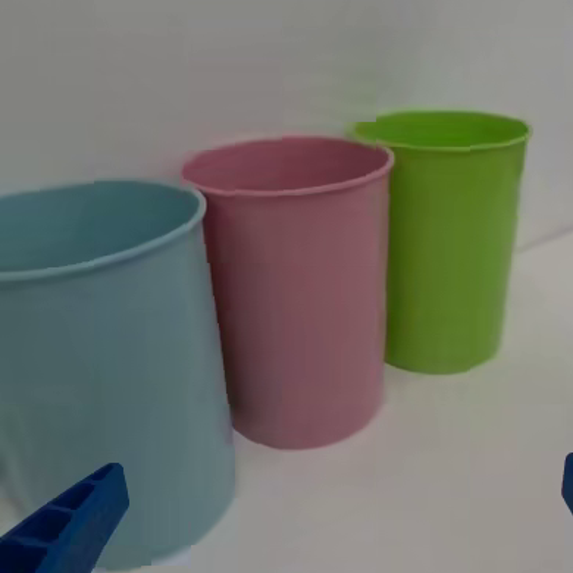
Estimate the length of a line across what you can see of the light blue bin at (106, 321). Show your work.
Actual size ≈ 26.6 cm
Opposite edges: (116, 181), (116, 567)
Size in the image = 567 − 181 = 386 px
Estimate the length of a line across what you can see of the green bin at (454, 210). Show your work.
Actual size ≈ 26.9 cm
Opposite edges: (441, 112), (441, 372)
Size in the image = 372 − 112 = 260 px
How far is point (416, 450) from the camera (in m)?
0.477
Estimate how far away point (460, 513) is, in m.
0.418
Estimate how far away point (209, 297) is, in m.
0.372
